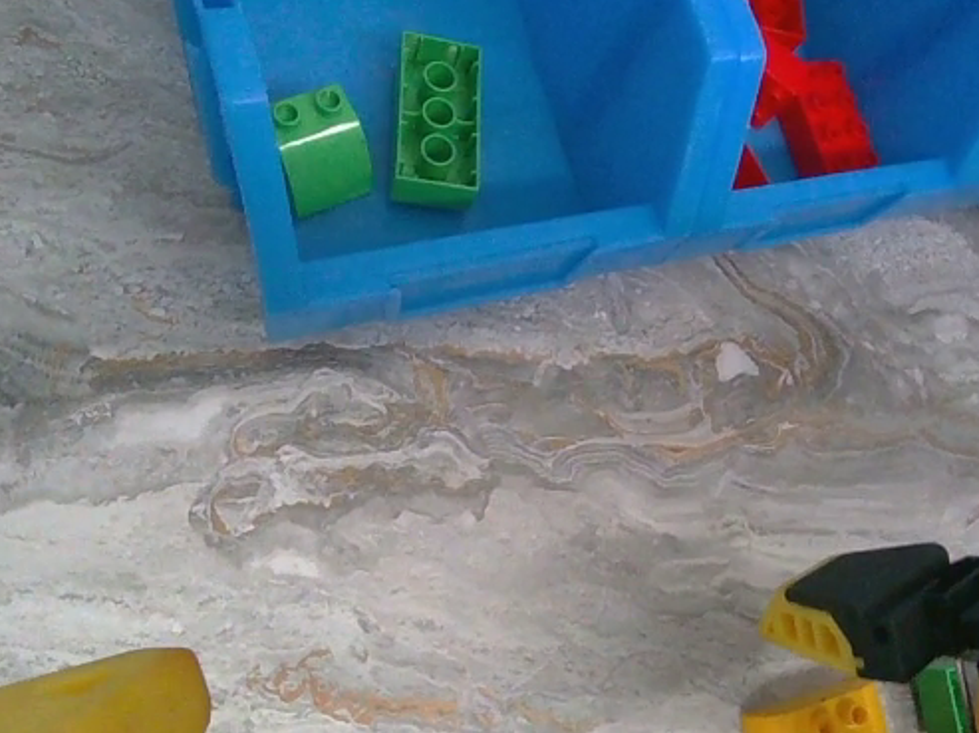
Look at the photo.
Q: What is the current distance between the fingertips and the blue bin at (614, 28)?
A: around 0.252 metres
Q: For the TCP to reach the green brick at (437, 116), what translation is needed in the TCP frame?
A: left by 0.060 metres / up by 0.039 metres / forward by 0.257 metres
Q: How far does the arm still need to advance before the fingertips are even with the yellow brick at (827, 728)?
A: around 0.149 metres
Q: Tell me which way, left or right, the TCP should go for the yellow brick at (827, 728).
A: right
Q: How much up-down offset separates the yellow brick at (827, 728) from the TCP's approach line in the tool frame?
A: down by 0.175 metres
